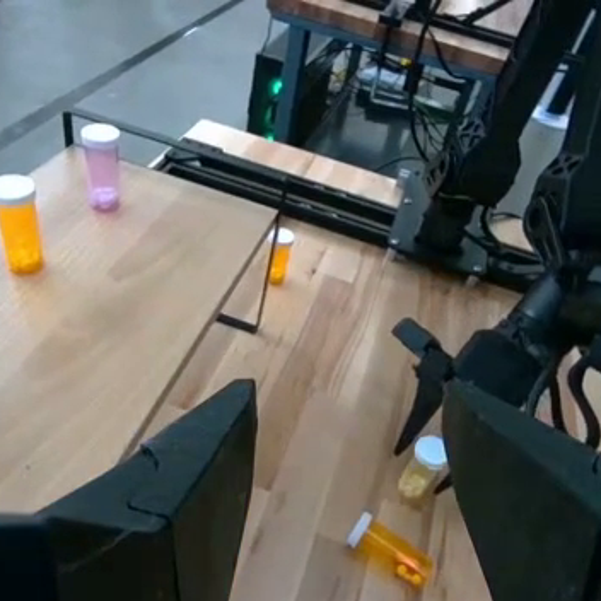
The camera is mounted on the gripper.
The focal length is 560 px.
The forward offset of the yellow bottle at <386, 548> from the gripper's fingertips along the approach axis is 23.4 centimetres.
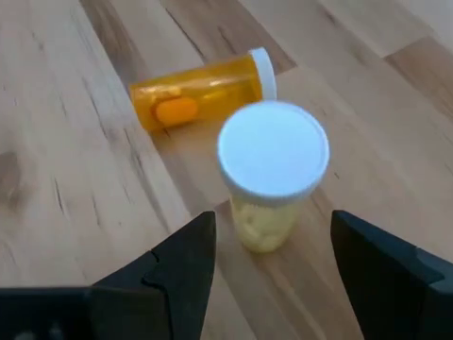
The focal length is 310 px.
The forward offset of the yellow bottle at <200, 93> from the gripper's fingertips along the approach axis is 4.7 centimetres.
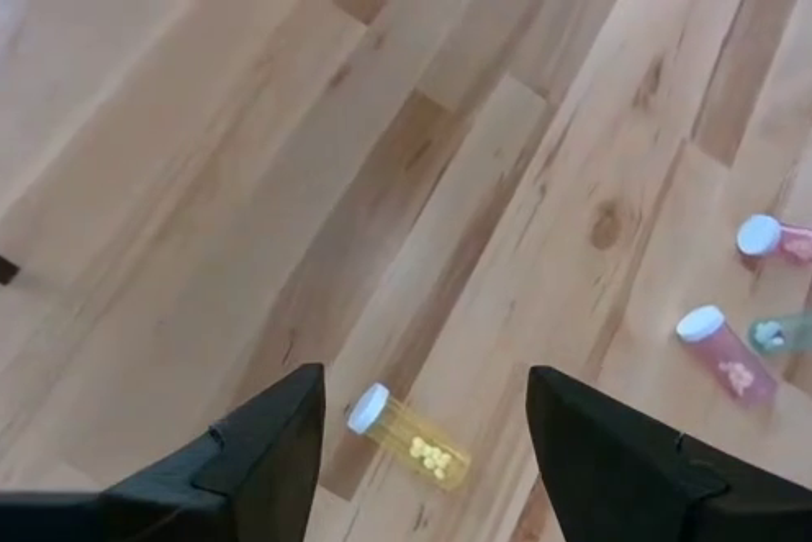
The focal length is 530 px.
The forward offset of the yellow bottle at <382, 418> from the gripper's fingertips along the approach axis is 14.9 centimetres.
